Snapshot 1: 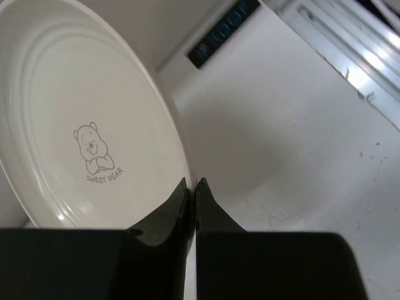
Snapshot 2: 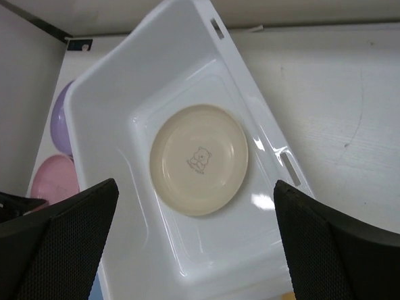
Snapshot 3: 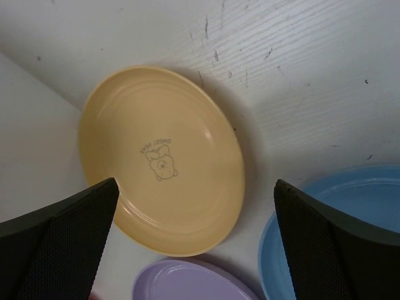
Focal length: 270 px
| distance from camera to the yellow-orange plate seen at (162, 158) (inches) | 11.2 |
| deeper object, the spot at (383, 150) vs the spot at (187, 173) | spot at (187, 173) |
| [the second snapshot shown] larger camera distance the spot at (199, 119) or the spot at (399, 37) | spot at (199, 119) |
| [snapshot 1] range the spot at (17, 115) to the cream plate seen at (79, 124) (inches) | 2.7 |
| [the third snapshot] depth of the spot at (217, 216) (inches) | 10.6 |
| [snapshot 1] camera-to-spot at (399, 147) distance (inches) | 9.9 |
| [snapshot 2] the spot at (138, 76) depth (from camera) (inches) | 19.9 |
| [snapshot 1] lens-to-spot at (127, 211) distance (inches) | 7.7 |
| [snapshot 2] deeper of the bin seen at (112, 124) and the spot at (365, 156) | bin seen at (112, 124) |
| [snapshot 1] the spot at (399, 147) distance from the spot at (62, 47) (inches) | 11.9 |
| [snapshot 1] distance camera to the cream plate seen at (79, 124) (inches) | 7.5 |
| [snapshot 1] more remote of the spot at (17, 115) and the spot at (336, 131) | spot at (336, 131) |
